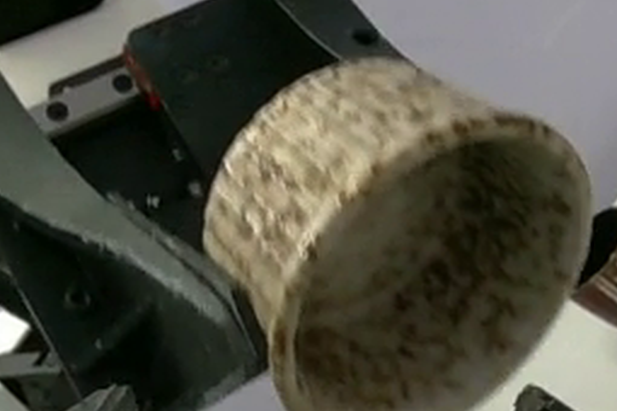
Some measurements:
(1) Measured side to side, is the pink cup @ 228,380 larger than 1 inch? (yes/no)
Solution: I don't see any pink cup in this image.
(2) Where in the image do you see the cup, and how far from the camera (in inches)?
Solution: 398,247, 7.9 inches
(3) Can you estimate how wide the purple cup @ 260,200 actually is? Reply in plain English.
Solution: I can't spot any purple cup.
